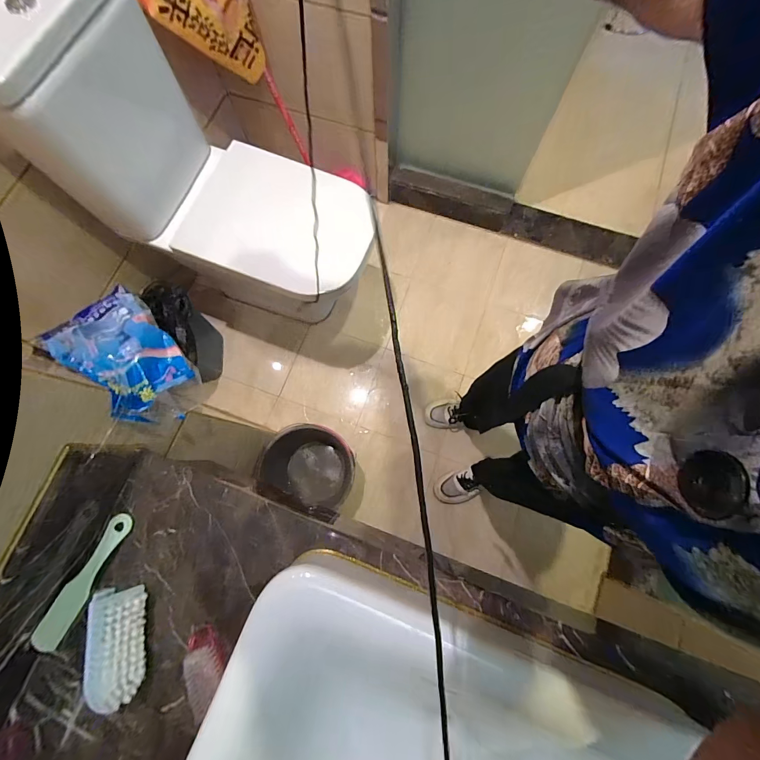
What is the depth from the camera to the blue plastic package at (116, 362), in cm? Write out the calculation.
Opposite edges: (65, 321), (153, 421)
Actual size across the line of sight ≈ 19.9 cm
Size in the image = √((153 − 65)² + (421 − 321)²) = 133 px
Focal length ≈ 340 px
Depth = focal length × actual size ÷ size in the image = 340 × 19.9 ÷ 133 = 50.9 cm
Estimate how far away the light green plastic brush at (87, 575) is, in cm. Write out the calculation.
Opposite edges: (128, 513), (37, 652)
Actual size across the line of sight ≈ 21.9 cm
Size in the image = √((128 − 37)² + (652 − 513)²) = 166 px
Depth = focal length × actual size ÷ size in the image = 340 × 21.9 ÷ 166 = 44.9 cm
